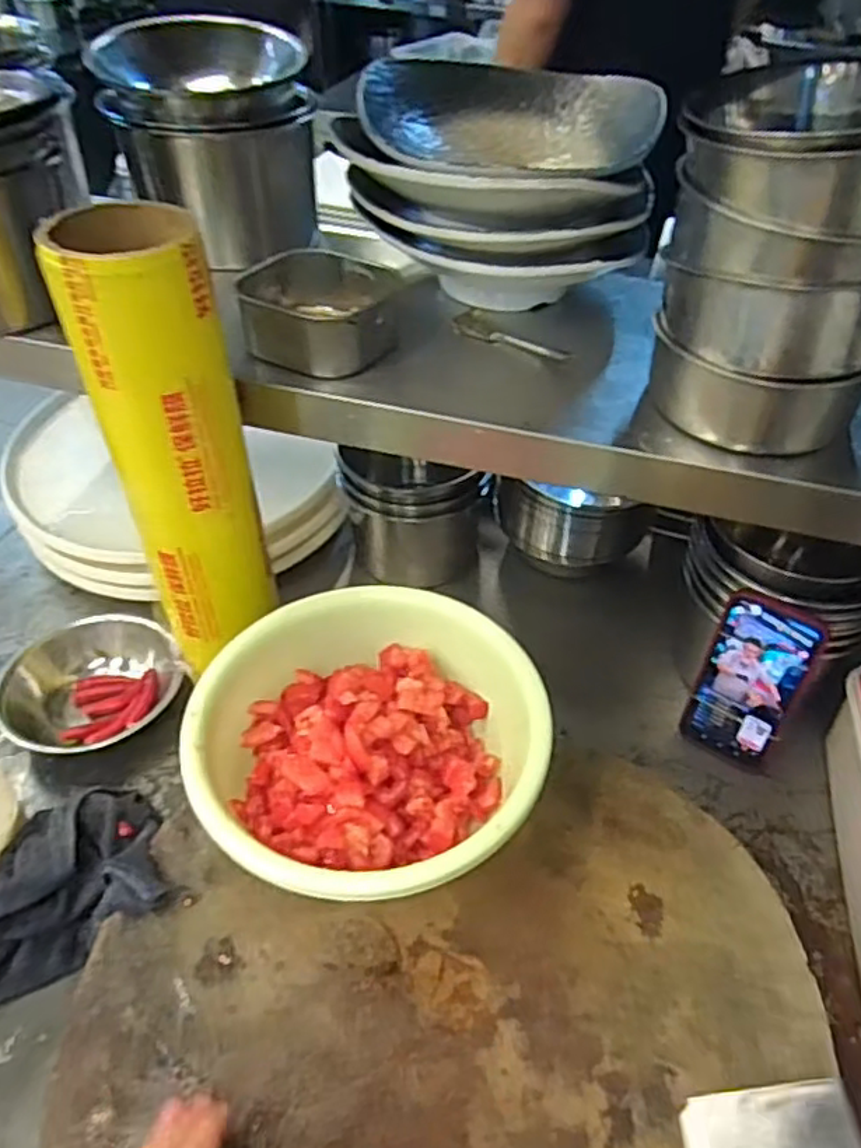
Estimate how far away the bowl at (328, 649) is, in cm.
53.8
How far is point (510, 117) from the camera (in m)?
0.617
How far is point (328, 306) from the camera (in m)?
0.566
